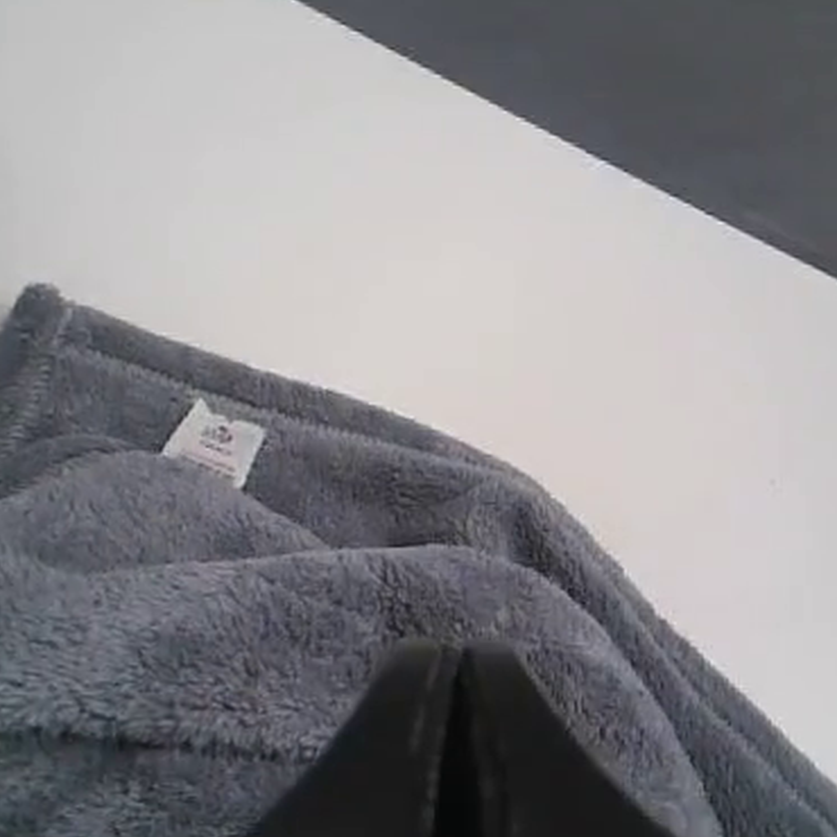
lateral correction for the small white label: Left
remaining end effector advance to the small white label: 0.255 m
